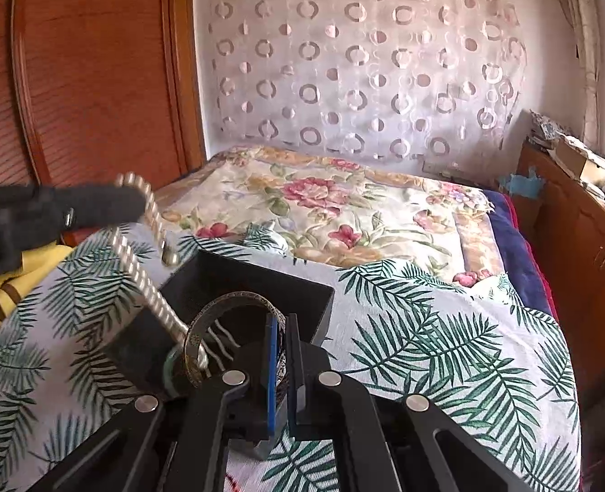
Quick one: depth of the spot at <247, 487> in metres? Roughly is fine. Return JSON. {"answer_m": 0.13}
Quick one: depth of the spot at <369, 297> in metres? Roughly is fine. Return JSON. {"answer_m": 0.28}
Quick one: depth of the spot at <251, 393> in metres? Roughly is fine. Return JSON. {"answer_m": 0.07}
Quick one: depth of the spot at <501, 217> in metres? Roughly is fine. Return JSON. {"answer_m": 0.97}
